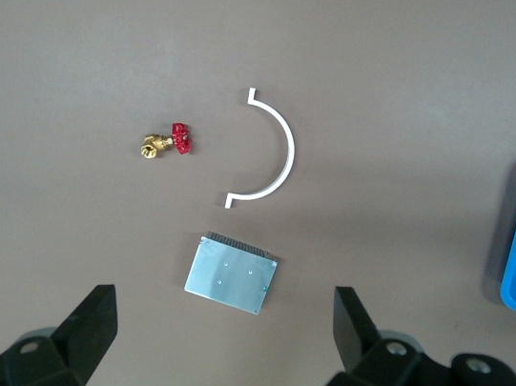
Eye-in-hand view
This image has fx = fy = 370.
The red valve is positioned to the gripper's left.
The fingertips would draw level with the red valve after a forward move of 0.42 m.
